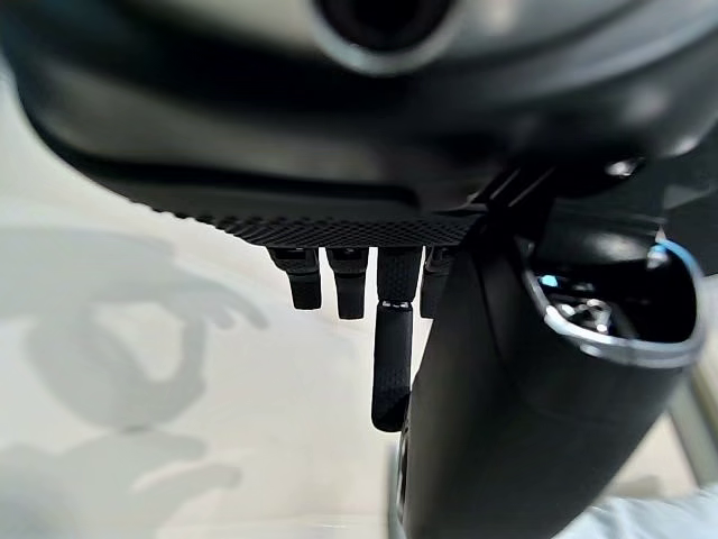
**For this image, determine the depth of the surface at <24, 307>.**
Approximately 7.6 inches

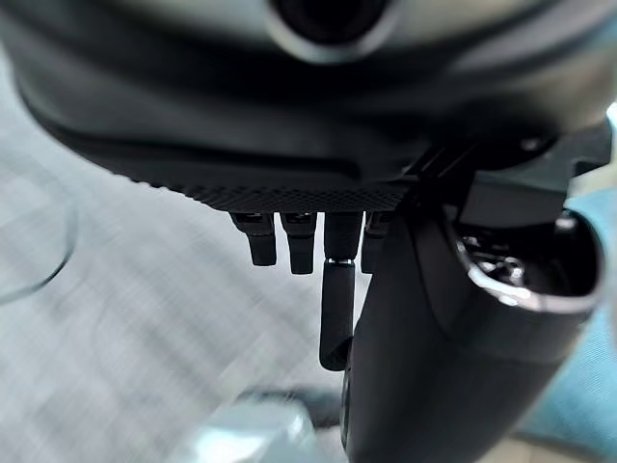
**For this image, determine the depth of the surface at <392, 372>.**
Approximately 3.1 inches

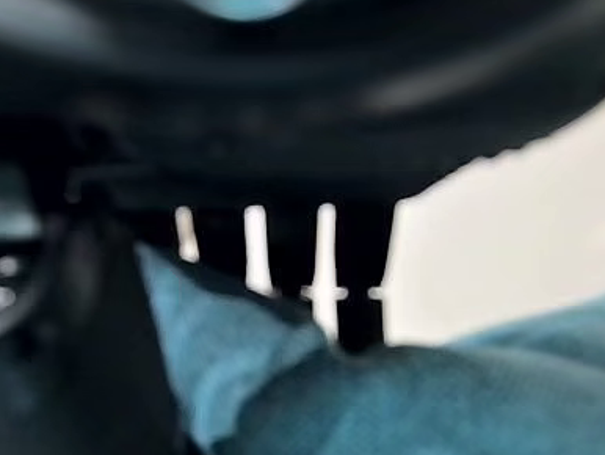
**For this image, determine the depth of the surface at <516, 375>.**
Approximately 3.9 inches

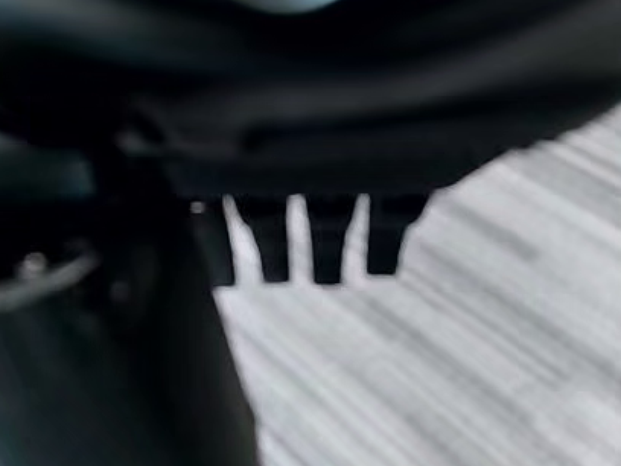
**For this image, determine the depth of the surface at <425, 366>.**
Approximately 23.8 inches

